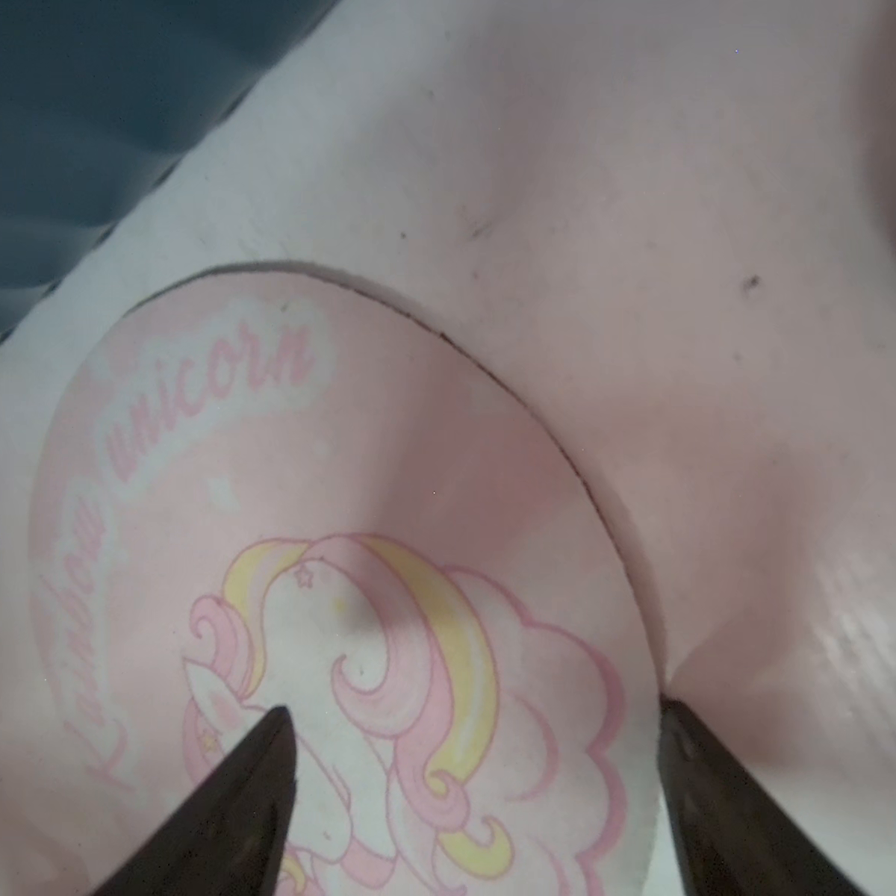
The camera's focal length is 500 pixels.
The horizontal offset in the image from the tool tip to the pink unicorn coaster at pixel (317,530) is 0.038 meters to the left.
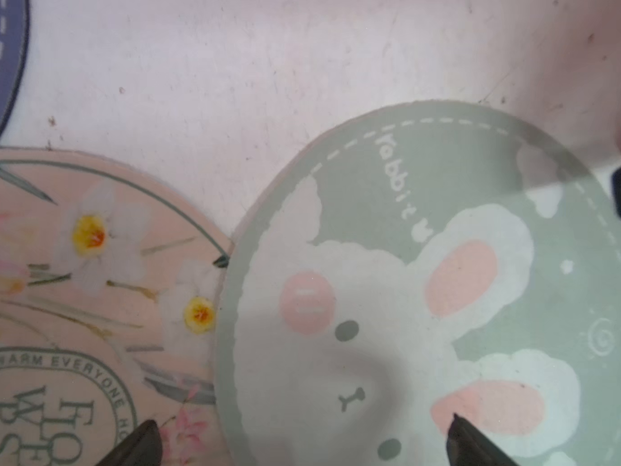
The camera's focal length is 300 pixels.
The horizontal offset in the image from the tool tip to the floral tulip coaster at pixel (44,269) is 0.087 meters to the left.
